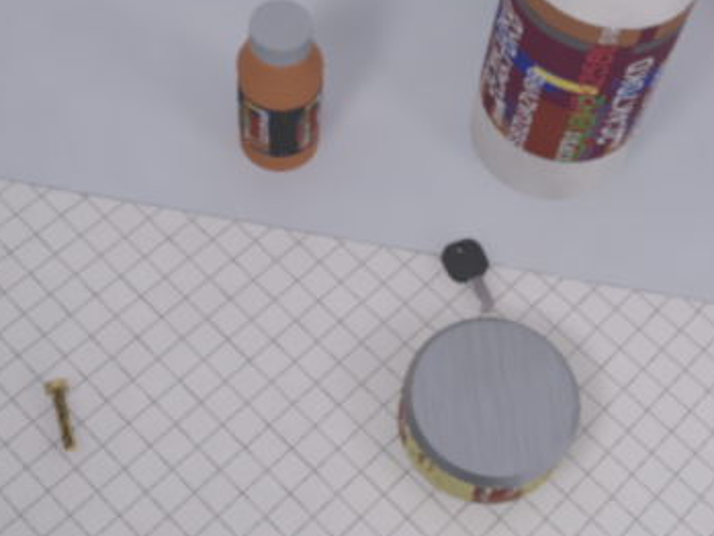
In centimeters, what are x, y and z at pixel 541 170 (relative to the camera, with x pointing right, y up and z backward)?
(9.6, 5.0, -67.2)

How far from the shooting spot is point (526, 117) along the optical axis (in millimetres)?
639

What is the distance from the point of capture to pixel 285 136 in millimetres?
663

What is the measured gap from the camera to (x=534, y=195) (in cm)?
69.5

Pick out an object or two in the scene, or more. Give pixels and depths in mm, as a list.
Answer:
- can [487, 410]: 609 mm
- bolt [62, 412]: 626 mm
- key [469, 269]: 672 mm

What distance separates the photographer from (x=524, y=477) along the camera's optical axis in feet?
1.960

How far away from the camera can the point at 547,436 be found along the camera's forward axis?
605 millimetres

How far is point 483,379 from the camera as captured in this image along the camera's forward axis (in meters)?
0.615

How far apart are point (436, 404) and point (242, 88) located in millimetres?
181

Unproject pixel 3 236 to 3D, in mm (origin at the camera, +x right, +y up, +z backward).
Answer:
(-178, 16, -673)

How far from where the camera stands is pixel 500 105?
2.136ft

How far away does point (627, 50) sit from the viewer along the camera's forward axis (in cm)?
57.3
